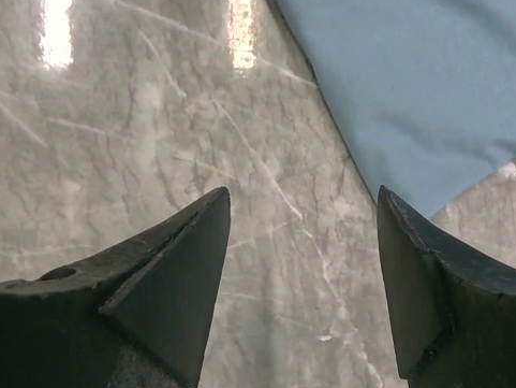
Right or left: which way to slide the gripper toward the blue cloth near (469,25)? right
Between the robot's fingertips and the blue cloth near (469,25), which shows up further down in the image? the robot's fingertips
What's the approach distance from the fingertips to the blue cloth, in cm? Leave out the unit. 19.1
